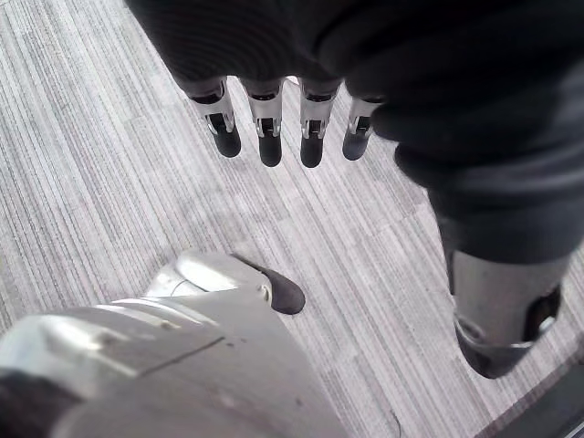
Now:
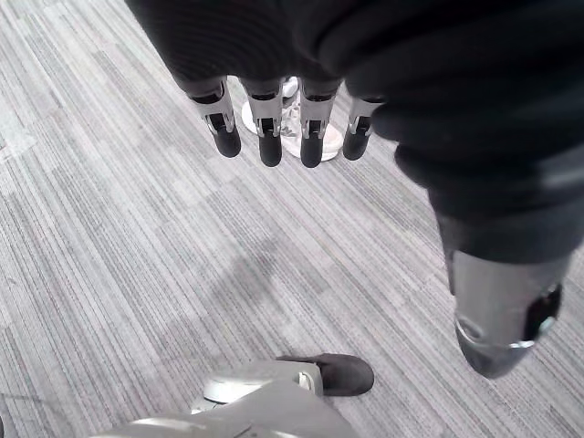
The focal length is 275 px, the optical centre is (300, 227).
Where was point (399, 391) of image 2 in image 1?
[328, 316]
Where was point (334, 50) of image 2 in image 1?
on the gripper
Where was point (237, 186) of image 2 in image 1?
hidden
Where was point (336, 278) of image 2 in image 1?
[298, 210]
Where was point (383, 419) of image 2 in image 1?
[309, 335]
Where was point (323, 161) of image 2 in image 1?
hidden
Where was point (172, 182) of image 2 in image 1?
[152, 75]
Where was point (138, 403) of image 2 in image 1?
[87, 280]
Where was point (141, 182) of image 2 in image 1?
[118, 68]
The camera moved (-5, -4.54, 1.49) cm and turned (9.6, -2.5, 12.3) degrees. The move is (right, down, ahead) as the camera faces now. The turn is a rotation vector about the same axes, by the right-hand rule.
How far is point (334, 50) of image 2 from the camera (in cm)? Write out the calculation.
Same point in image 1: it moves with the camera, so can't triangulate
Depth by eye ≈ 6.3 cm
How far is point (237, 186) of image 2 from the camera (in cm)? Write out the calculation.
Same point in image 1: hidden, so can't triangulate
Depth by eye ≈ 64.2 cm
